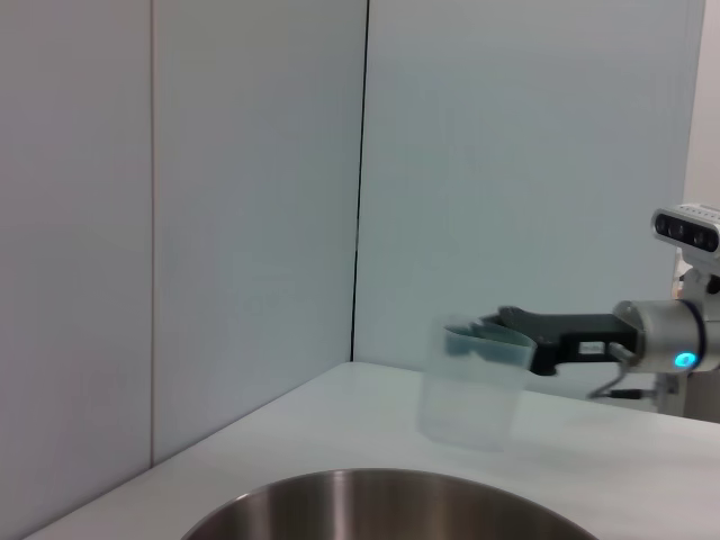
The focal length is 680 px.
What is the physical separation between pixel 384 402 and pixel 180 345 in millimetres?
279

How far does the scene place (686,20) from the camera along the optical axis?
0.76m

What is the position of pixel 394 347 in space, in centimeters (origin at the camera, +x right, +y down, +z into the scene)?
(5.9, 10.4, 95.7)

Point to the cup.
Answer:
(474,383)

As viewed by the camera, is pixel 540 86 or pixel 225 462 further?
pixel 540 86

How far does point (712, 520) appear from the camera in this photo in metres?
0.56

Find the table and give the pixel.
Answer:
(336, 428)

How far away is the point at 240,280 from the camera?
71.3 centimetres

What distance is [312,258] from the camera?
84.7 cm

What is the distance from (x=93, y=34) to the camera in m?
0.51

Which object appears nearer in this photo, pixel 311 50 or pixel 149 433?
pixel 149 433

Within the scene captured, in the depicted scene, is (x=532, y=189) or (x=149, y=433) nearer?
(x=149, y=433)

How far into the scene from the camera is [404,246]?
3.058ft

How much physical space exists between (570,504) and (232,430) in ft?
1.10

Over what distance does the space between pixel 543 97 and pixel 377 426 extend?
44.0cm

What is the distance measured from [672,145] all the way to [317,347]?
48.5 centimetres

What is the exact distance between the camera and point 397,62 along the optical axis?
35.59 inches

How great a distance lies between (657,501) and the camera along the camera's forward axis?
59.0 cm

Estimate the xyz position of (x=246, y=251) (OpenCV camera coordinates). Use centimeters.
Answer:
(-11.1, -2.2, 71.8)
